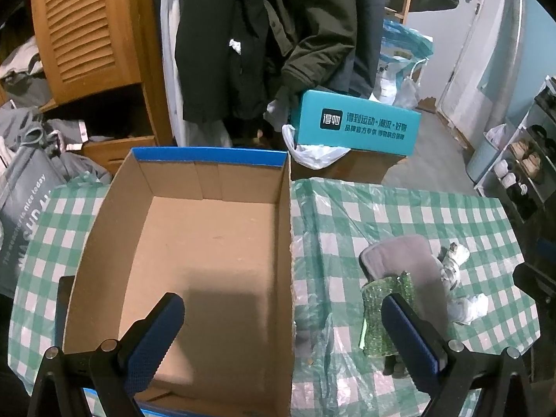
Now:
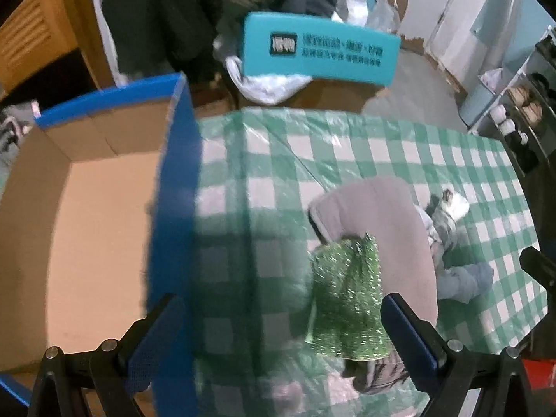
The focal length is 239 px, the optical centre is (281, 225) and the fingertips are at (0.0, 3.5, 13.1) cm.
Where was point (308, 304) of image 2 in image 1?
[361, 322]
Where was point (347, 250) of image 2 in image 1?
[390, 283]
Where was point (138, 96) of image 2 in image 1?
[245, 159]
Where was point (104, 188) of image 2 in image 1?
[191, 224]
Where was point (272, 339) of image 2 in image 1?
[337, 345]
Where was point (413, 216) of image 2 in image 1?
[432, 263]
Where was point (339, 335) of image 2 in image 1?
[382, 344]
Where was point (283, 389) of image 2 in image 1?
[344, 382]
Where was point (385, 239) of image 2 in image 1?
[415, 277]
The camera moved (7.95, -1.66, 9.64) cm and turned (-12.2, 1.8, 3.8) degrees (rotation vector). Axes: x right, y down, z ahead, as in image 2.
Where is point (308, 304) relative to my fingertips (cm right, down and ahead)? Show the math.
In image 1: (361, 322)
Lens distortion: too large to triangulate
Depth ~ 21.9 cm
Right of the camera ~ 2.6 cm
Down from the camera ~ 7.6 cm
From the fingertips = (right, down, depth) - fingertips = (2.6, 7.6, 21.9) - (0.0, 3.5, 13.1) = (2.6, 4.1, 8.8) cm
If I closed now, would that point be between the fingertips? no
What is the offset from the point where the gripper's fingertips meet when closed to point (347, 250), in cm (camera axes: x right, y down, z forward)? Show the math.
In image 1: (390, 283)
Lens distortion: too large to triangulate
Depth ~ 20.1 cm
Right of the camera ~ 5.8 cm
Down from the camera ~ 2.2 cm
From the fingertips = (right, down, depth) - fingertips = (5.8, 2.2, 20.1) - (0.0, 3.5, 13.1) = (5.8, -1.3, 7.0) cm
If I closed now, would that point be between the fingertips? no
